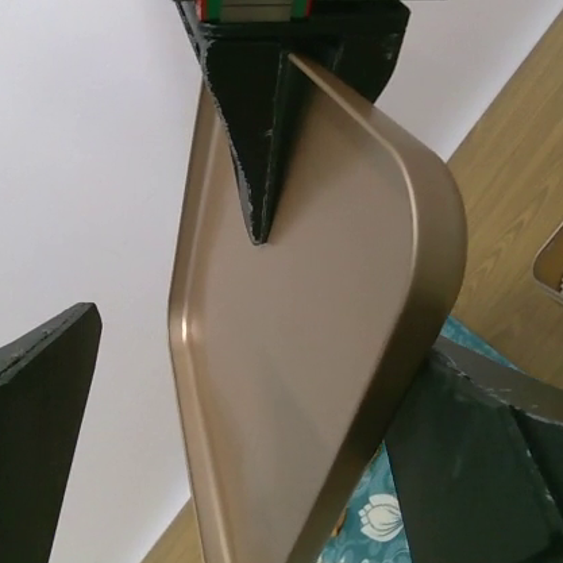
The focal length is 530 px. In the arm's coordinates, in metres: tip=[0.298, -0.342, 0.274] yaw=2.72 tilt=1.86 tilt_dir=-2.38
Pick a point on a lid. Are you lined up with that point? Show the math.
Lid: at (304, 332)
Going straight down, the gripper lands at: (305, 366)
Error right in the image ≈ 0.004 m
Error up in the image ≈ 0.011 m
Image right, in the arm's axes = (cos(yaw), sin(yaw)) = (cos(2.72), sin(2.72)) = (-0.912, 0.409)
Image up, in the arm's axes = (-sin(yaw), cos(yaw)) = (-0.409, -0.912)
Move = error right · image right + error up · image up = 0.004 · (-0.912, 0.409) + 0.011 · (-0.409, -0.912) = (-0.008, -0.008) m
Goal = tip + move = (0.298, -0.342) + (-0.008, -0.008) = (0.290, -0.350) m
Length of the move = √((-0.008)² + (-0.008)²) = 0.011 m
Lined up (within 0.02 m)? 0.011 < 0.02, so yes
